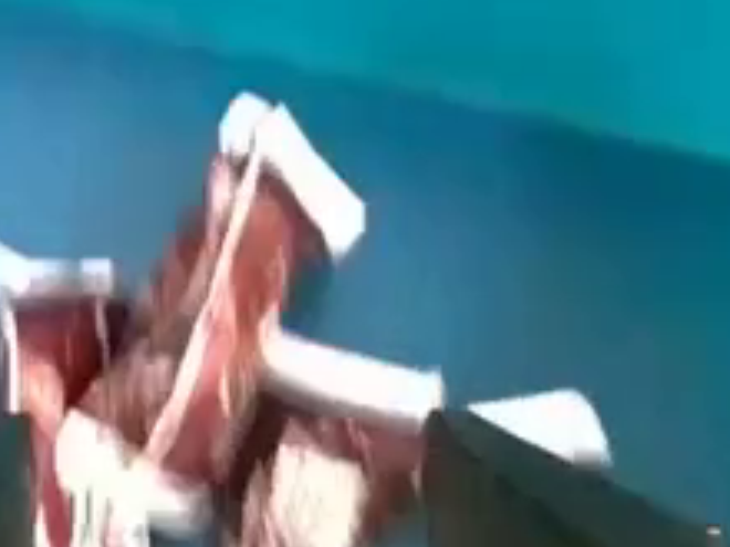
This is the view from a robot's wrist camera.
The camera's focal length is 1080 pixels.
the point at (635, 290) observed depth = 0.203 meters
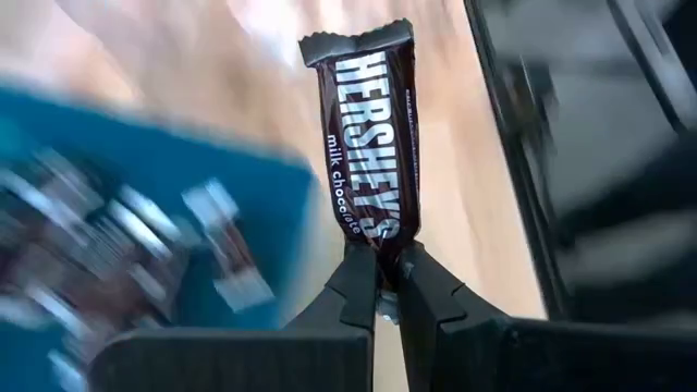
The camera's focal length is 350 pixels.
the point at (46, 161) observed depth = 0.249 meters
